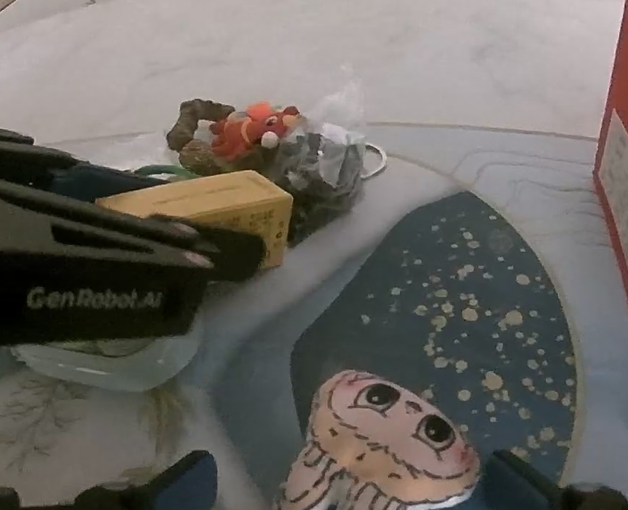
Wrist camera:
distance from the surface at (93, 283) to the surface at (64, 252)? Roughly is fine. approximately 1 centimeter
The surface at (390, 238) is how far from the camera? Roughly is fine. approximately 23 centimeters
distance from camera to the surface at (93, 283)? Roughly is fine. approximately 10 centimeters
